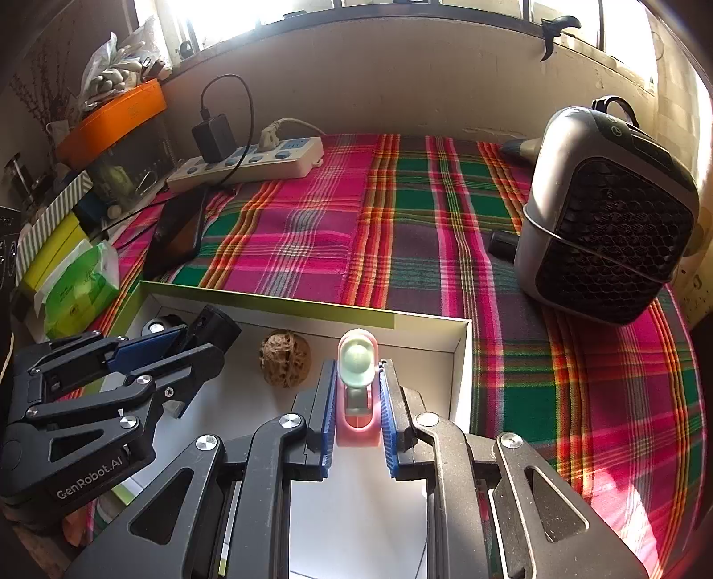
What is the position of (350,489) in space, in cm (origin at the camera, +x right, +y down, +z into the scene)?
(-0.2, 9.5, 11.3)

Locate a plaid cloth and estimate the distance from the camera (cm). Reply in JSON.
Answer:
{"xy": [401, 232], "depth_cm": 21.6}

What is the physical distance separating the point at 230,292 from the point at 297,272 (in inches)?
2.45

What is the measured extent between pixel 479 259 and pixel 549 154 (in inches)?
3.98

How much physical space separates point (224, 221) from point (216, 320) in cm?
17.2

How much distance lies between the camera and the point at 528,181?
255mm

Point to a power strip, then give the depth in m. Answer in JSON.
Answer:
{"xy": [250, 164], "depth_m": 0.295}

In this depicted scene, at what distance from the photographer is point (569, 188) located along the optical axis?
0.094 metres

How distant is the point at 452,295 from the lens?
176 mm

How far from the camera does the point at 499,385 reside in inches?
5.32

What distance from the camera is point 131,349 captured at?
110 millimetres

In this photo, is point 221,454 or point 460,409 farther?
point 460,409

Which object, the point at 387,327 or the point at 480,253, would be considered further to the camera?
the point at 480,253

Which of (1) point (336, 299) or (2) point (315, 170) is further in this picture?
(2) point (315, 170)

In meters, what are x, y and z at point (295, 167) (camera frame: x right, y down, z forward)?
(-0.069, -0.152, 0.286)

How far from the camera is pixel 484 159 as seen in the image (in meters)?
0.292

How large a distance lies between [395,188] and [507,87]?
0.270 metres

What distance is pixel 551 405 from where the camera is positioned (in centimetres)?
12.1

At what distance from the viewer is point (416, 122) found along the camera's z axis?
357 millimetres
